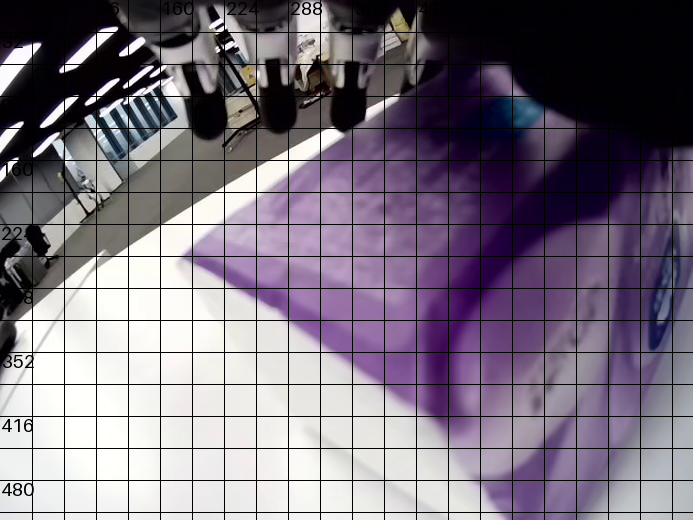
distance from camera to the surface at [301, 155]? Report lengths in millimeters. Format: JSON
{"estimate_mm": 410}
